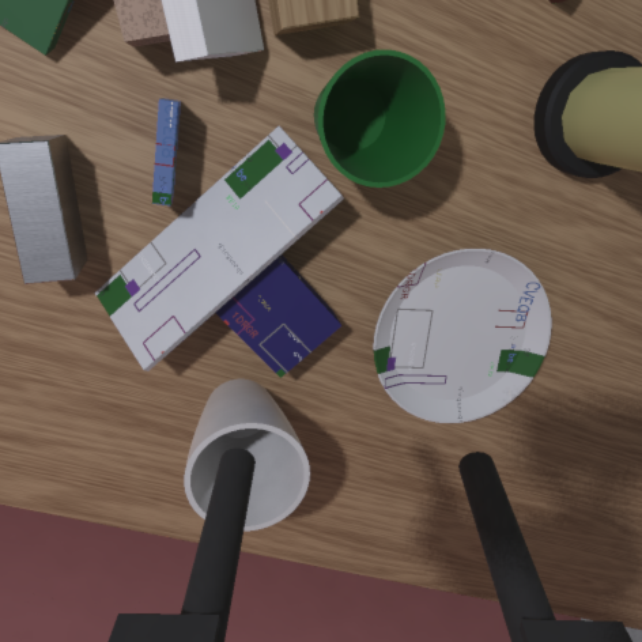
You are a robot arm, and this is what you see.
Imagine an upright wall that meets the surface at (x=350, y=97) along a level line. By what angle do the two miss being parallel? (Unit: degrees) 90
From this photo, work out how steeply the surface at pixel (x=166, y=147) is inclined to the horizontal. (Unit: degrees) 1
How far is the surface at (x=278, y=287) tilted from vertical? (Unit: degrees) 90
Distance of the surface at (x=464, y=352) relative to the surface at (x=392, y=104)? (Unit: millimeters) 211
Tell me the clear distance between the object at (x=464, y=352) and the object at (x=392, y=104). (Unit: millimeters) 91
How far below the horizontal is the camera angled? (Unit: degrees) 68
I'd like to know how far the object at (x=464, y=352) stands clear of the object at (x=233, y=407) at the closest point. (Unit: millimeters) 83
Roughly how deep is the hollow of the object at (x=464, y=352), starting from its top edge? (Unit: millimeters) 11
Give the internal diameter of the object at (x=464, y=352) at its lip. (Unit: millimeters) 148
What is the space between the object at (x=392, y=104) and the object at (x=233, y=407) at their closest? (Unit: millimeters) 164
